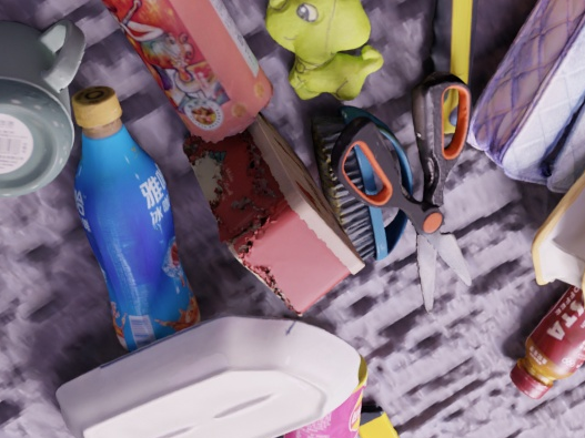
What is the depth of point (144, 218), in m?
0.720
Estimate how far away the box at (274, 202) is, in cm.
72.0
